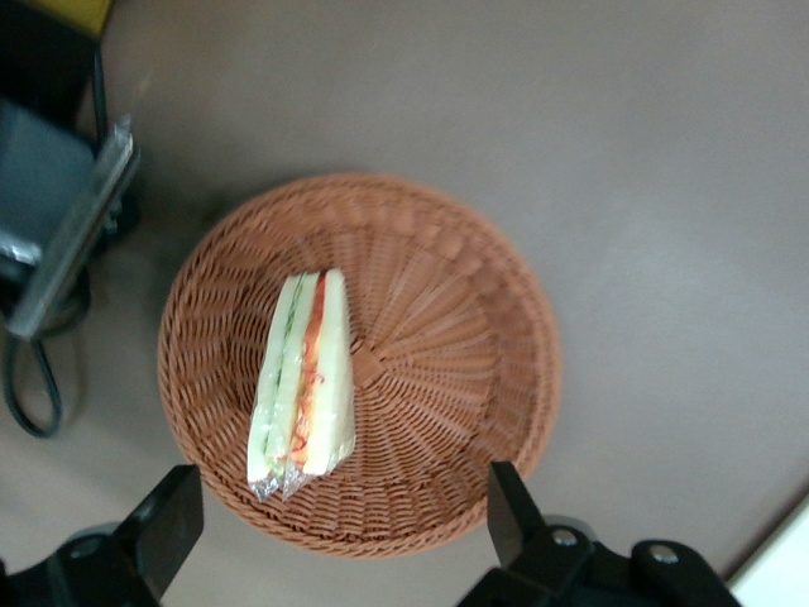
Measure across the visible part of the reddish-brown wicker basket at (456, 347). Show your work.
True size ~ 29.3 cm
Edge pixels: (222, 500), (493, 228)
Apparent size = sqrt((493 - 222)**2 + (500 - 228)**2) = 384 px
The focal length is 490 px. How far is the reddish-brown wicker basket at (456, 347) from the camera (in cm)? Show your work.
Depth = focal length * true size / apparent size = 490 * 29.3 / 384 = 37.4 cm
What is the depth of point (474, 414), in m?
0.40
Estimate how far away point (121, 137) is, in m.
0.30
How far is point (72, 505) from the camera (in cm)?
44.8
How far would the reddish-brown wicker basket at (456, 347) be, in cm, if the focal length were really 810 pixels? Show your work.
Depth = focal length * true size / apparent size = 810 * 29.3 / 384 = 61.8 cm
